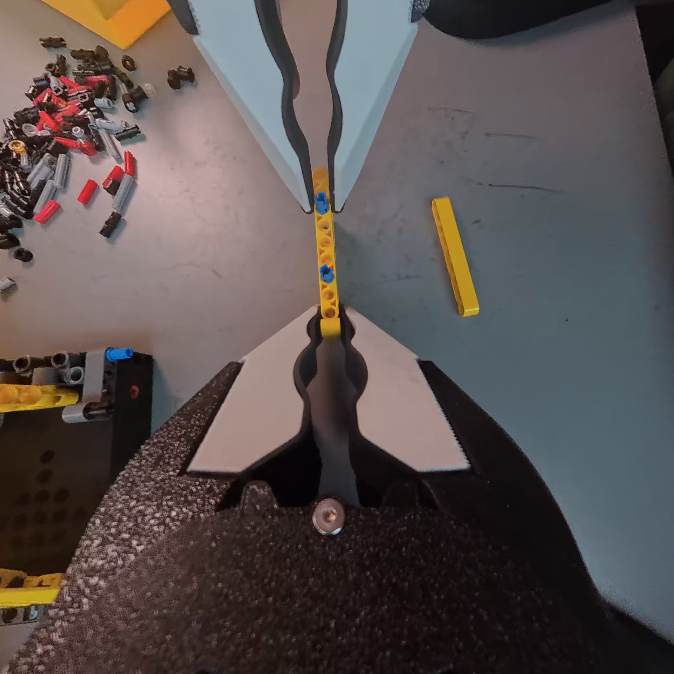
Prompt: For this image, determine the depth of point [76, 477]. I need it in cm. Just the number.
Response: 12.0

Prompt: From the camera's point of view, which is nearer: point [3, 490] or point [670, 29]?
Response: point [3, 490]

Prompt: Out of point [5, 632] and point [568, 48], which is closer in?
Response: point [5, 632]

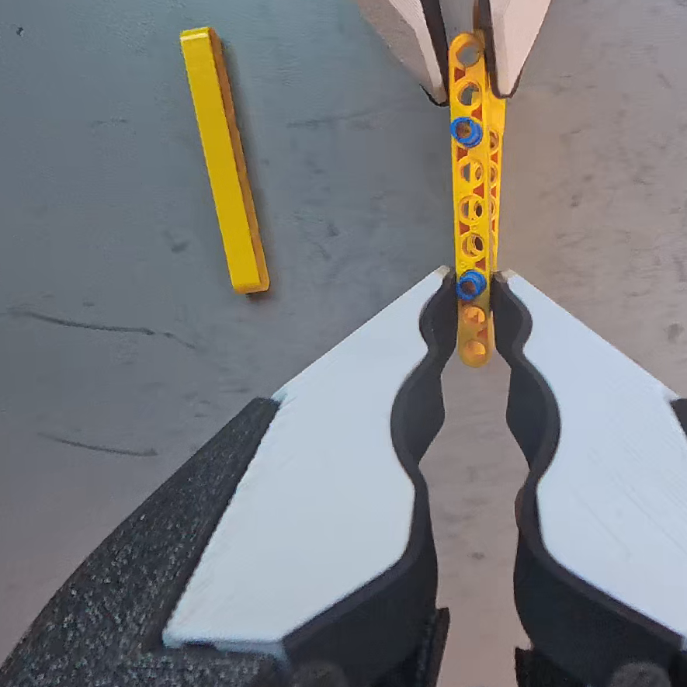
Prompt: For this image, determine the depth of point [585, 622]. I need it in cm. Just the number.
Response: 6.5

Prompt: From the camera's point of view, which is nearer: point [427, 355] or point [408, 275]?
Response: point [427, 355]

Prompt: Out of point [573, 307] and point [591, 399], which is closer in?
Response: point [591, 399]

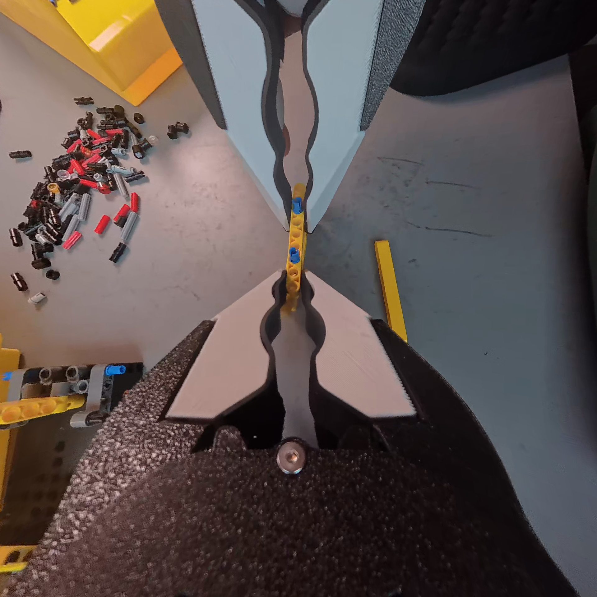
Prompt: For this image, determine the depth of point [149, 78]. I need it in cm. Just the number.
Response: 21.7

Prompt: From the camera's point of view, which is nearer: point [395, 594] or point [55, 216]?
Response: point [395, 594]

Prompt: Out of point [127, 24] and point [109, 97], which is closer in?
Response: point [127, 24]

